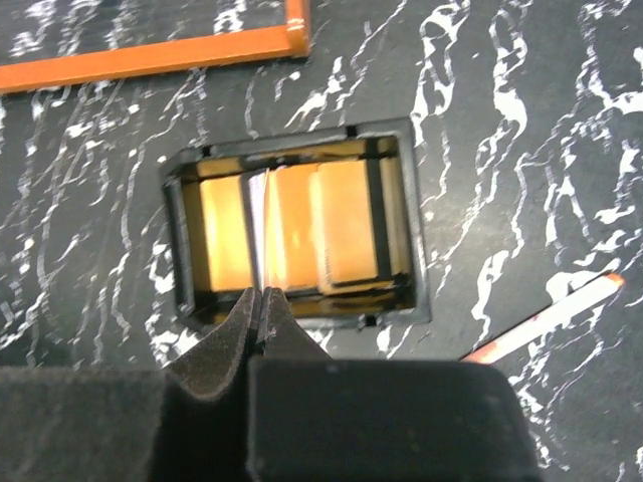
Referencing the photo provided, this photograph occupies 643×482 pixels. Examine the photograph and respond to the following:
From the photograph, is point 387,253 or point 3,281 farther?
point 3,281

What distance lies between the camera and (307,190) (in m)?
0.317

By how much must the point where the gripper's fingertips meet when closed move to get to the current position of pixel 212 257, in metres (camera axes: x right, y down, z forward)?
(-0.064, -0.006, 0.184)

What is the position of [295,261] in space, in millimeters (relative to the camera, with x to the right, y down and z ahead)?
(-19, 15, 318)

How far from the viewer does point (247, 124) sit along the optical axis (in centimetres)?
34.0

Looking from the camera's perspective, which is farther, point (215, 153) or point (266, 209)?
point (266, 209)

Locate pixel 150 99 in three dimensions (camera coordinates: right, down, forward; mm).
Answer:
(-141, -116, 347)

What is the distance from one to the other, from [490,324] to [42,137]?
0.397m

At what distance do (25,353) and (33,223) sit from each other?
0.119 m

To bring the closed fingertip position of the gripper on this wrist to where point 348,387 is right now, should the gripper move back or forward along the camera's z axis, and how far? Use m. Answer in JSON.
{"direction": "back", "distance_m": 0.115}

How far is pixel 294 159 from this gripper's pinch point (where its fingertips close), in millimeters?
168

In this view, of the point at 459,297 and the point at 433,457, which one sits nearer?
the point at 433,457

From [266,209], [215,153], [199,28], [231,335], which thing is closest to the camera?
[231,335]

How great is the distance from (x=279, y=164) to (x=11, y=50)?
0.267 m

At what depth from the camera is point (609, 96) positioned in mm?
317

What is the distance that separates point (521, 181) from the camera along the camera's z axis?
1.065 ft

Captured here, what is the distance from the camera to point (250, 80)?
339 millimetres

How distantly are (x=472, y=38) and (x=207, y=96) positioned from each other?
203mm

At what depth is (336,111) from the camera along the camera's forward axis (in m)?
0.334

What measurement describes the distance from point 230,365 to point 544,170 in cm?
30.9

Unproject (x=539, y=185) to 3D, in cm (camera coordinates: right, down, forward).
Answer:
(15.4, -4.0, 32.4)

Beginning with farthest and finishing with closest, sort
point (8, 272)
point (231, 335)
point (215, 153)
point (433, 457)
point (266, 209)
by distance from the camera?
point (8, 272)
point (266, 209)
point (215, 153)
point (231, 335)
point (433, 457)

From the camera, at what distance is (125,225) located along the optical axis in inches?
13.93

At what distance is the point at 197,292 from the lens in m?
0.311

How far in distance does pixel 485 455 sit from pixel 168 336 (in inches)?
14.17

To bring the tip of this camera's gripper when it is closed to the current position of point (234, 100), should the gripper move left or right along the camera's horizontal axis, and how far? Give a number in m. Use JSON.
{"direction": "left", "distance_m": 0.049}

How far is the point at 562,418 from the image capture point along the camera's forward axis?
0.330 meters
